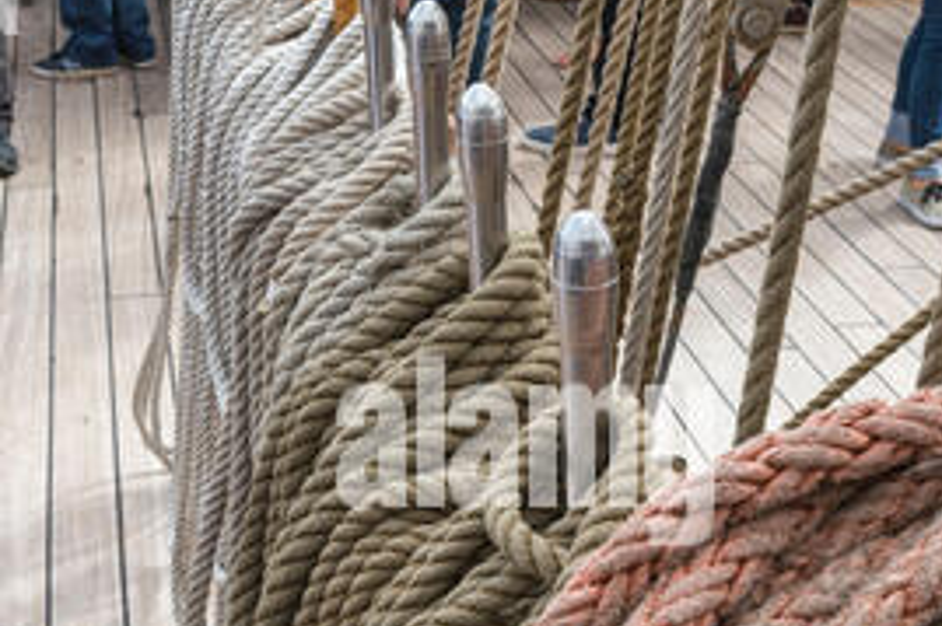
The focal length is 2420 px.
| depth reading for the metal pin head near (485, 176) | 1.71 m |
